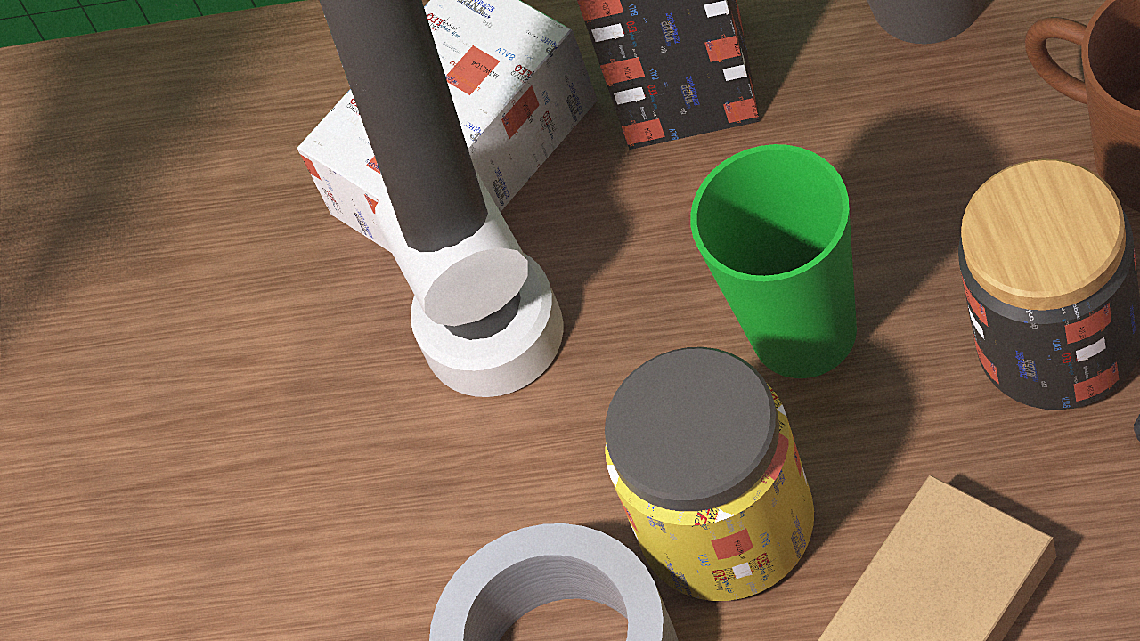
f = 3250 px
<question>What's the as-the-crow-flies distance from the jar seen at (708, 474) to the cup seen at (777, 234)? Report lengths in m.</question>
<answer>The distance is about 0.17 meters.</answer>
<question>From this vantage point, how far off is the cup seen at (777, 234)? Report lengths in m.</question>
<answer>That's 1.54 meters.</answer>
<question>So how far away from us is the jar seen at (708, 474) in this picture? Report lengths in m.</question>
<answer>It's 1.42 meters away.</answer>
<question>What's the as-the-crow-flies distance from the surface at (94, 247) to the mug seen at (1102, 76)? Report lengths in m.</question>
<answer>Roughly 0.52 meters in a straight line.</answer>
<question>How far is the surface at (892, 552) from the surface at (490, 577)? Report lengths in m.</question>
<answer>Just about 0.18 meters.</answer>
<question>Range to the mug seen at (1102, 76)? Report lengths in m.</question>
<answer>1.56 meters or so.</answer>
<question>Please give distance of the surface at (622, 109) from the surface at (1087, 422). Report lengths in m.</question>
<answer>Straight line: 0.28 meters.</answer>
